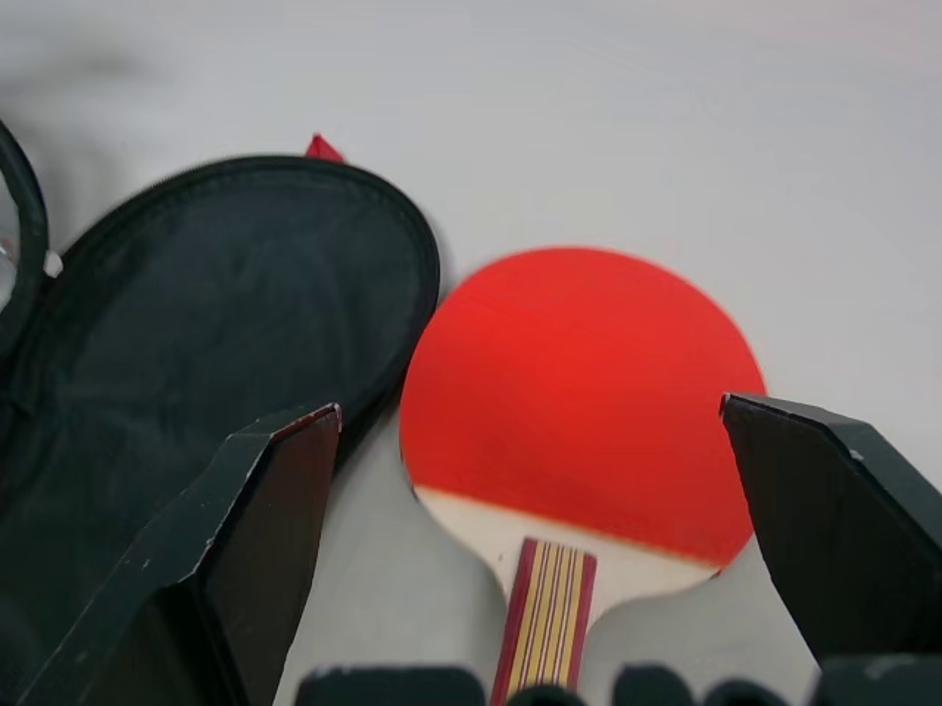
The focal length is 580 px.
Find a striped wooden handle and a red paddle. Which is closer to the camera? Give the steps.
Striped wooden handle: pixel (551, 596), depth ≈ 18.3 cm
Red paddle: pixel (570, 374), depth ≈ 23.4 cm
Depths: 18.3 < 23.4
Answer: striped wooden handle
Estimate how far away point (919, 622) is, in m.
0.065
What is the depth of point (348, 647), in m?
0.188
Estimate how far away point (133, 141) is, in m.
0.318
